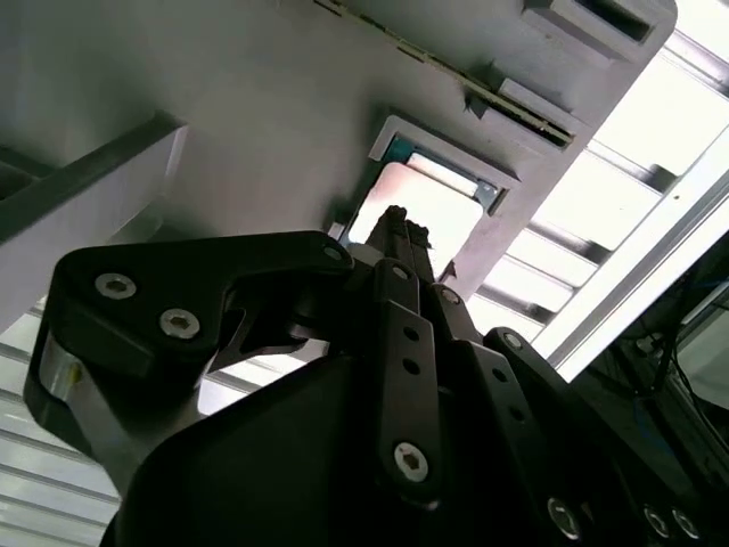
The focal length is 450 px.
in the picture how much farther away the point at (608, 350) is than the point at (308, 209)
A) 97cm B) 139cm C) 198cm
A
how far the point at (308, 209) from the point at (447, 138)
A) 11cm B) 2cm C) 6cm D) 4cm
C
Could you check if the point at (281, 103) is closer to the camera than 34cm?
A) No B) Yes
B
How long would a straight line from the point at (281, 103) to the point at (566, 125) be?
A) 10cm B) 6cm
A
